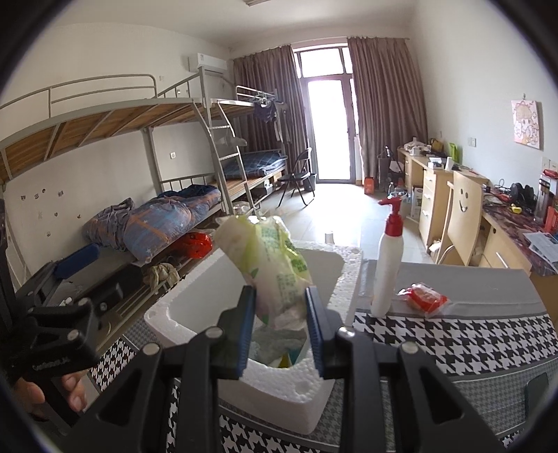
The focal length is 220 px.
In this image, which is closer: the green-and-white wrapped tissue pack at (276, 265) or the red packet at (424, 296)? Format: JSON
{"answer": "green-and-white wrapped tissue pack"}
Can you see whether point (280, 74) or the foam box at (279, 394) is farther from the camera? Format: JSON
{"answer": "point (280, 74)"}
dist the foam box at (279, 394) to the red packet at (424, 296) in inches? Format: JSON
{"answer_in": 13}
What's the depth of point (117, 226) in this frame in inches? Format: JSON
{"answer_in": 55}
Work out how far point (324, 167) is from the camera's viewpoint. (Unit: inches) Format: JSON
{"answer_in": 147}
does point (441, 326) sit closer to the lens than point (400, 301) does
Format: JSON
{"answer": true}
